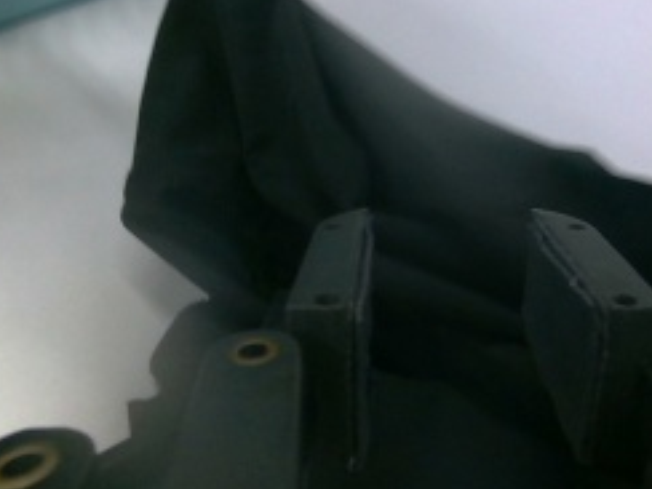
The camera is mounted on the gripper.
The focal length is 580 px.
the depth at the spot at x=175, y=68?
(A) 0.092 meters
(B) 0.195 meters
B

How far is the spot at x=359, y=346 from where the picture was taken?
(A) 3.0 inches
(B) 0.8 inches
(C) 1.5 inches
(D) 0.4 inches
A

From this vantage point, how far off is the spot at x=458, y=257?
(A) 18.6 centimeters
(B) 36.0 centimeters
A

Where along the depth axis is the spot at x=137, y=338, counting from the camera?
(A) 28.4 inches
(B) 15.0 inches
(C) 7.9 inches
C

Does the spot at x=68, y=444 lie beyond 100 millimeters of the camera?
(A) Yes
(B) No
B

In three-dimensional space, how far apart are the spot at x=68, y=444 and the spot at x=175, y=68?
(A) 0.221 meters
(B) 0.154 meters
B

